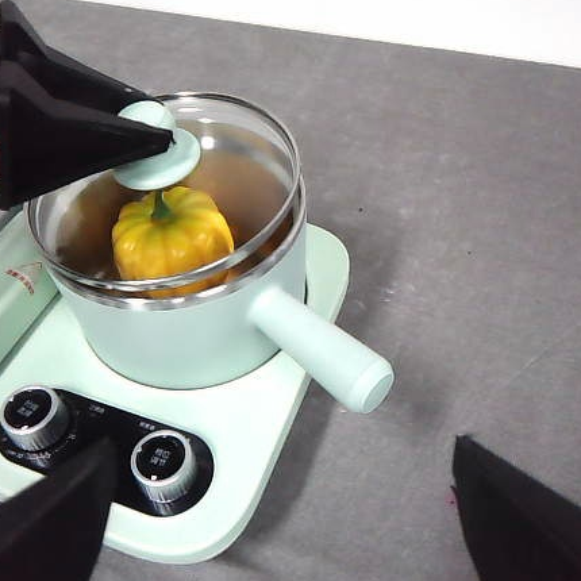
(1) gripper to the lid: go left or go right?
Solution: Left.
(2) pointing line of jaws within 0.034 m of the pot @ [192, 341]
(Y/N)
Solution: N.
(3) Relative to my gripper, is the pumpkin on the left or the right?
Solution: Left.
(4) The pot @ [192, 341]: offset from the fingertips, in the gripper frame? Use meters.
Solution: Left by 0.050 m, down by 0.064 m and forward by 0.202 m.
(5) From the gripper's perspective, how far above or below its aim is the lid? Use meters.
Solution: Up by 0.033 m.
